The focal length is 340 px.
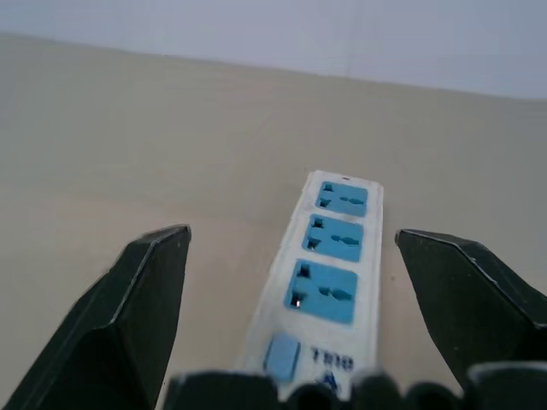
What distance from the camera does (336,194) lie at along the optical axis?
0.752 ft

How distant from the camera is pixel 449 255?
0.256 ft

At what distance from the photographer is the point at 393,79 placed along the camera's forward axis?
0.484m

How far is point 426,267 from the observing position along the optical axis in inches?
3.51

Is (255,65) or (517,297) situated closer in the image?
(517,297)

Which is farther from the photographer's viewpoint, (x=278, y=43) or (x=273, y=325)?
(x=278, y=43)

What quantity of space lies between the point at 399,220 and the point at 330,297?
4.85 inches

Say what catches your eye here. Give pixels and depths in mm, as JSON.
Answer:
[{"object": "power strip", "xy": [329, 282], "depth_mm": 169}]

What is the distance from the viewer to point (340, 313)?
0.511 ft

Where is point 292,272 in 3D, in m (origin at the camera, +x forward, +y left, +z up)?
(0.172, -0.012, -0.035)

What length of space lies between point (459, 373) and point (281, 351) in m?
0.077

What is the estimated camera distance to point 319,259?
181 mm

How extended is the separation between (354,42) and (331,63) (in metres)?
0.041

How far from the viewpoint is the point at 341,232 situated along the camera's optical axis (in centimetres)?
19.9

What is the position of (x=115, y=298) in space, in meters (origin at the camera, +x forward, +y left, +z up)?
(0.061, 0.028, -0.017)

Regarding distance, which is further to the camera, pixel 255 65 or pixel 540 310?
pixel 255 65

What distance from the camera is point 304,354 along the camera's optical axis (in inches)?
5.45
